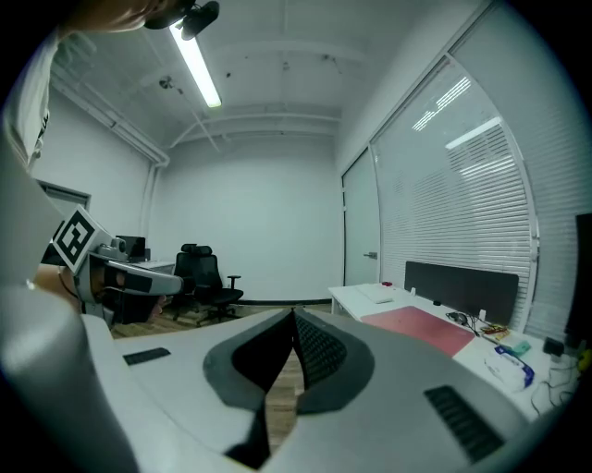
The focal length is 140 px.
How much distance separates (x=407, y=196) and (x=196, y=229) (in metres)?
2.999

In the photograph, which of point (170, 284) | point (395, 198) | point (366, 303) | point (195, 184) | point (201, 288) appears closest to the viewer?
point (170, 284)

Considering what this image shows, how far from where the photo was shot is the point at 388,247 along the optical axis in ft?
3.911

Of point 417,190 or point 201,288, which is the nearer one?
point 417,190

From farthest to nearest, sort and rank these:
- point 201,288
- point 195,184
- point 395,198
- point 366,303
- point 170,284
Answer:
point 195,184 → point 201,288 → point 395,198 → point 366,303 → point 170,284

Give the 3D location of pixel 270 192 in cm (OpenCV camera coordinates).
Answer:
(-43.9, -76.9, 228.9)

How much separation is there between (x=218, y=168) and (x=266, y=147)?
0.983m

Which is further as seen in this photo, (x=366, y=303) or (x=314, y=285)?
(x=314, y=285)

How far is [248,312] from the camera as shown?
198.0 cm

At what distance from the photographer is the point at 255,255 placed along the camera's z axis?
2249mm

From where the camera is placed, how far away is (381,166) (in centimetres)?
123.8

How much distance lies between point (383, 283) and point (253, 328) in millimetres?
1373

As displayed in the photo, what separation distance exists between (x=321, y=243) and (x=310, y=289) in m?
0.805

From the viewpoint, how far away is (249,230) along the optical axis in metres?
2.254

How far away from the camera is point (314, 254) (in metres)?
2.286

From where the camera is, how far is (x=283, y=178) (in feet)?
7.577

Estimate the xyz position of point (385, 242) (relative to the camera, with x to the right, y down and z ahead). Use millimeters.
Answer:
(874, 46, 1244)

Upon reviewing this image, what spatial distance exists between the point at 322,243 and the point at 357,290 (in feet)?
4.250

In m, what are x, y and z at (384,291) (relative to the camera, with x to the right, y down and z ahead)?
(0.696, 0.426, 0.963)

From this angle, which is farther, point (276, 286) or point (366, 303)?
point (276, 286)

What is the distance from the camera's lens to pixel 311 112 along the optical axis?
198.6cm

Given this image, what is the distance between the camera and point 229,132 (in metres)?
2.109

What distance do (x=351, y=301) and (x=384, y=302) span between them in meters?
0.218
